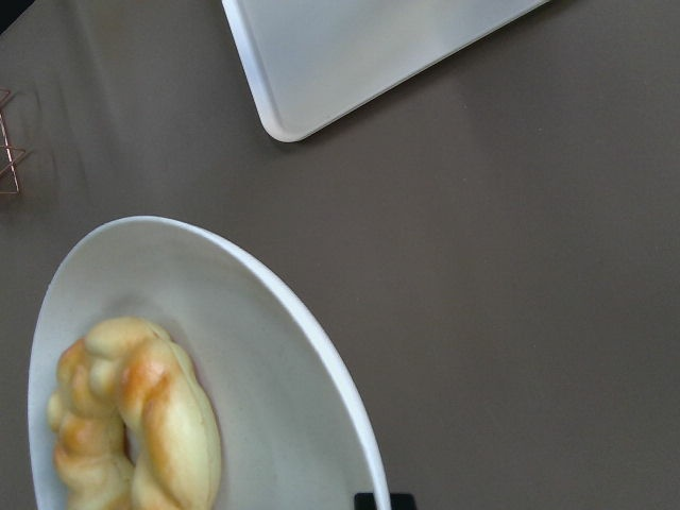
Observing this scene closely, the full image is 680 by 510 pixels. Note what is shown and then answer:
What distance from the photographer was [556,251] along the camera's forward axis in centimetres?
34.9

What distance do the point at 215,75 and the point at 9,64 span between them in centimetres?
37.7

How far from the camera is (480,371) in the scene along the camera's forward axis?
38.0cm

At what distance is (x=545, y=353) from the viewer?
1.170ft

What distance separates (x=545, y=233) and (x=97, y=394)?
11.71 inches

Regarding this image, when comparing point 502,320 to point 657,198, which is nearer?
point 657,198

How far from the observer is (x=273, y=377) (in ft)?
0.593

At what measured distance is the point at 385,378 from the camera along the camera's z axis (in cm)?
42.0

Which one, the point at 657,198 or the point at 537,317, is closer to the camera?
the point at 657,198

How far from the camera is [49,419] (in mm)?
228

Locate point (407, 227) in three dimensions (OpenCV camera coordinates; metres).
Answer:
(0.054, -0.021, 0.402)

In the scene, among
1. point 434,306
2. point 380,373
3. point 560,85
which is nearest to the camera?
point 560,85

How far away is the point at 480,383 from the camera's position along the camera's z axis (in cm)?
38.0

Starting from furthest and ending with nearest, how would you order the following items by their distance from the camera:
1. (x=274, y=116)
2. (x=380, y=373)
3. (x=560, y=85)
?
(x=274, y=116) > (x=380, y=373) > (x=560, y=85)

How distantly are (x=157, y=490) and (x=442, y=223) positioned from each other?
0.275 meters

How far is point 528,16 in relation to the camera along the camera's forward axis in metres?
0.349

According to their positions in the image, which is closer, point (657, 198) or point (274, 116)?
point (657, 198)

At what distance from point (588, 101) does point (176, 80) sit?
1.296 feet

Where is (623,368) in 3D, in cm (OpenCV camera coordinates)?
(19.1, 7.8, 33.3)

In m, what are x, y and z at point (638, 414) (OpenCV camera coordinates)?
(0.200, 0.109, 0.331)

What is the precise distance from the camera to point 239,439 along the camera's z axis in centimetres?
19.7

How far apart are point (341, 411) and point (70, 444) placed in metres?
0.145

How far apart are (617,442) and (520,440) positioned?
0.065 metres
